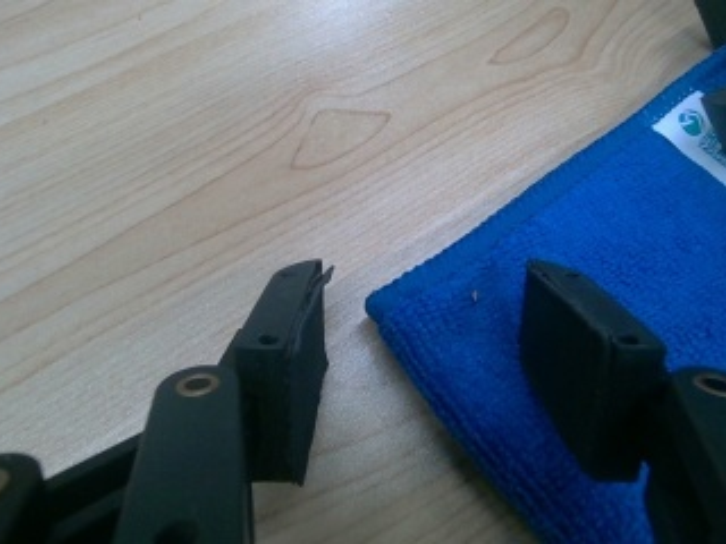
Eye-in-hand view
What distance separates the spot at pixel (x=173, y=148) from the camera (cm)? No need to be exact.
13 centimeters
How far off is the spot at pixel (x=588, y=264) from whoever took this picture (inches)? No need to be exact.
4 inches
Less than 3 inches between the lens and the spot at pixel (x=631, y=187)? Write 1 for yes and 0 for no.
0
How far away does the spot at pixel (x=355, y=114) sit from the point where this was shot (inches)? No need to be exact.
5 inches
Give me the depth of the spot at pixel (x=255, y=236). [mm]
120 millimeters
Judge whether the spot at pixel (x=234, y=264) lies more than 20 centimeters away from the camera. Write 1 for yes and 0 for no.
0
